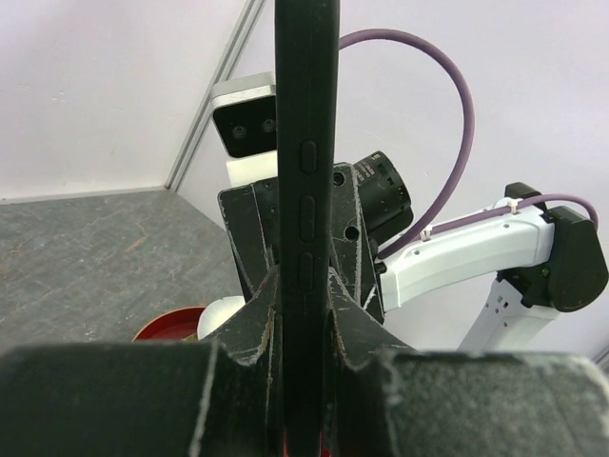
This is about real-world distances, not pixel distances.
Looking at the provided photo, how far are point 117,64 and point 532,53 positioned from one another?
2.470 feet

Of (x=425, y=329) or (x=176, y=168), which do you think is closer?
(x=425, y=329)

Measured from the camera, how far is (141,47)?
0.678m

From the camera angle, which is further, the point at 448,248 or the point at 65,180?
the point at 65,180

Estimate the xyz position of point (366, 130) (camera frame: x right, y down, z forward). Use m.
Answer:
(0.123, -0.213, 0.805)

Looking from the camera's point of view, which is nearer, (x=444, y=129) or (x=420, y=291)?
(x=420, y=291)

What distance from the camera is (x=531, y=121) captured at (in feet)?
2.286

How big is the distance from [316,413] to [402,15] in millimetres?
819

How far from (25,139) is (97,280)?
26.5 centimetres

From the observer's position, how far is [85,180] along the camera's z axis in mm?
745

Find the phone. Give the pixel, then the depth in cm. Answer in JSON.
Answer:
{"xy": [304, 114], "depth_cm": 7.6}

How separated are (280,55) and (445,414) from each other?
0.214 feet

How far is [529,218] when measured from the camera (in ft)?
1.187

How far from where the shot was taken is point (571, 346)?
0.730m

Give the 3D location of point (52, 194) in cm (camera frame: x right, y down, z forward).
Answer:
(-48.1, -6.5, 69.0)

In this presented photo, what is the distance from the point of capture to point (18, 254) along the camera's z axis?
0.523 m

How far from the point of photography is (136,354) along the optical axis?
3.5 cm

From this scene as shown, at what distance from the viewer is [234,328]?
8.7 centimetres
